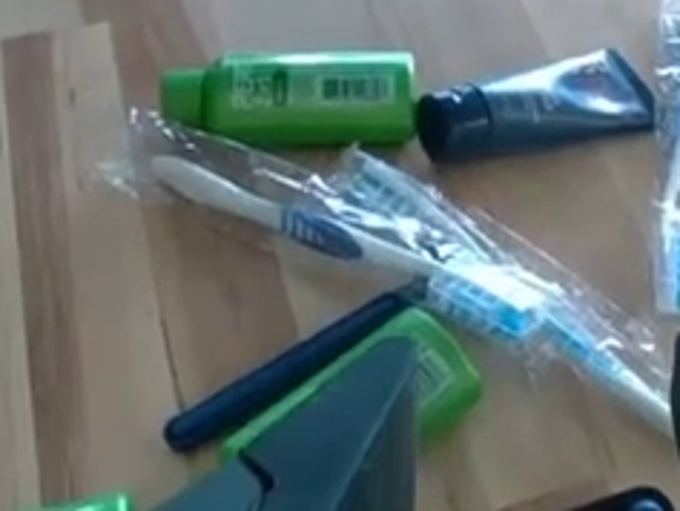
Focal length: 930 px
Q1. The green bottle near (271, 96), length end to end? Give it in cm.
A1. 9.5 centimetres

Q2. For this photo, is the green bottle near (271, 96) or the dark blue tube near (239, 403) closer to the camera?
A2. the dark blue tube

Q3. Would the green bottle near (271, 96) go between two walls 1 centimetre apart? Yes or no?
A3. no

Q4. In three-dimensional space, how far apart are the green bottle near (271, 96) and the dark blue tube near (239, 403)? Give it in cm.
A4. 11.8 centimetres

